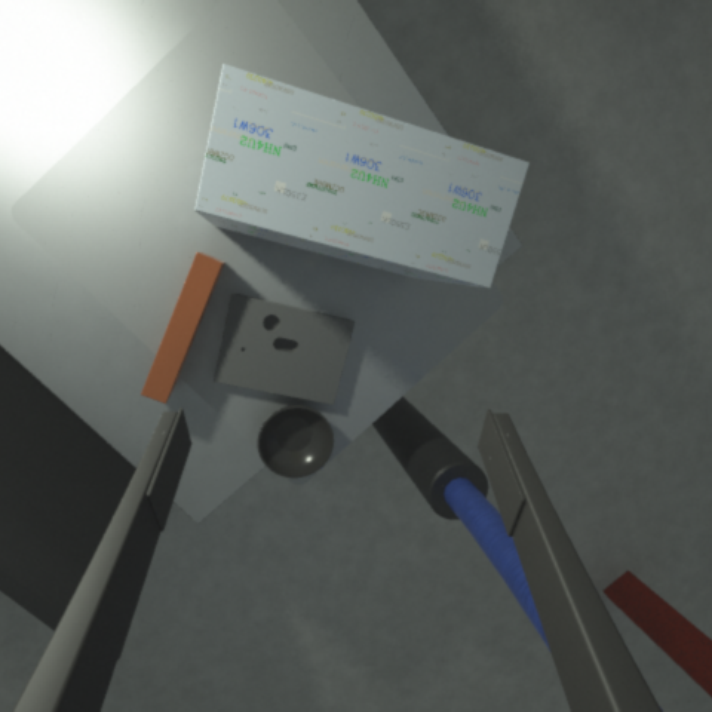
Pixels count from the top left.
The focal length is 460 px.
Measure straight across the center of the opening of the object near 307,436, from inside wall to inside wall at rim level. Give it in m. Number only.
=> 0.09
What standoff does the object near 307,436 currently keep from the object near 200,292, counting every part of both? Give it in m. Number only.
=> 0.12
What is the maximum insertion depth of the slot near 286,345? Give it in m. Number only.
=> 0.02
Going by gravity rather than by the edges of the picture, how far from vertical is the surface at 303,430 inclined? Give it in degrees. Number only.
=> 89
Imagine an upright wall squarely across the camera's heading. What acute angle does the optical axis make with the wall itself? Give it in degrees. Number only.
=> 18
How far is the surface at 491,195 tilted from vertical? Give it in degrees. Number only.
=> 90
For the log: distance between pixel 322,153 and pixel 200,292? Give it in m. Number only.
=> 0.22
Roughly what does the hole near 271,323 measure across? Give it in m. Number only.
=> 0.02
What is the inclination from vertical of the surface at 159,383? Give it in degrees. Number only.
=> 90
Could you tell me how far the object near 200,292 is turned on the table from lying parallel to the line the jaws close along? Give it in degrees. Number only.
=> 65
